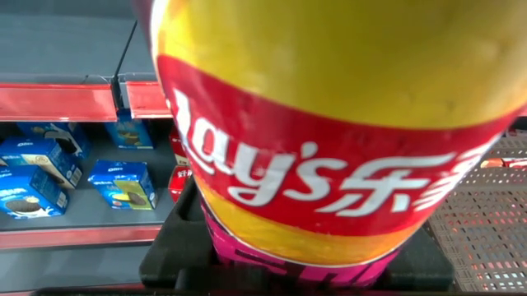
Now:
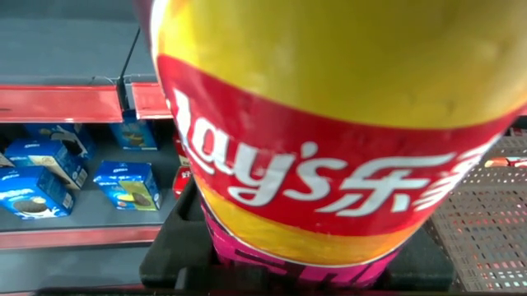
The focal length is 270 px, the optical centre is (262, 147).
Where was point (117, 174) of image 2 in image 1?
[112, 173]
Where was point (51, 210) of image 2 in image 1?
[45, 210]
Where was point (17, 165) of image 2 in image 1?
[10, 164]
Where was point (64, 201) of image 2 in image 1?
[58, 200]
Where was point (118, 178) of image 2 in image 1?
[113, 178]
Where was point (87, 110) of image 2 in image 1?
[81, 109]
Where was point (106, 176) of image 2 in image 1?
[101, 175]
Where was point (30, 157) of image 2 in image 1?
[23, 156]
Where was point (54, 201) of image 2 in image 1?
[48, 200]
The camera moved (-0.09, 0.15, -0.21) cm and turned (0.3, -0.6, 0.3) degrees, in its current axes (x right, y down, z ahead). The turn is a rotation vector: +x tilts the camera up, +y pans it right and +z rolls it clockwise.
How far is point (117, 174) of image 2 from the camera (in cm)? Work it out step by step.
Match in image 1: (112, 173)
Lens distortion: small
Without the rotation = (112, 173) rotated by (-0.3, 0.6, -0.3) degrees = (116, 175)
Parallax in x = 116 − 117 = -1 px, too small to triangulate
Depth by eye ≈ 39.0 cm
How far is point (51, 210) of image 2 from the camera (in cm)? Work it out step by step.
Match in image 1: (45, 210)
Lens distortion: small
Without the rotation = (45, 210) rotated by (-0.3, 0.6, -0.3) degrees = (50, 212)
Parallax in y = 212 − 210 = 2 px, too small to triangulate
Depth by eye ≈ 40.8 cm
